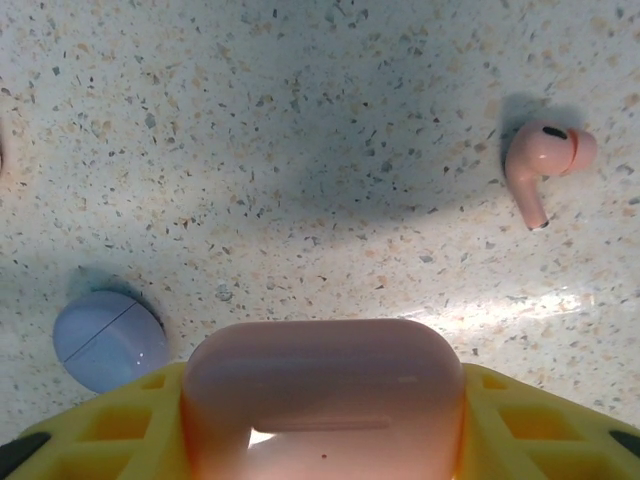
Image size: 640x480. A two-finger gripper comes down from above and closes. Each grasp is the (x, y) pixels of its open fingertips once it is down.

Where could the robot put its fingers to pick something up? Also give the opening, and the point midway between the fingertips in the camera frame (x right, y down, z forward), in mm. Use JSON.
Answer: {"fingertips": [[526, 76], [537, 257]], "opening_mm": 56, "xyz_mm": [63, -21, 117]}

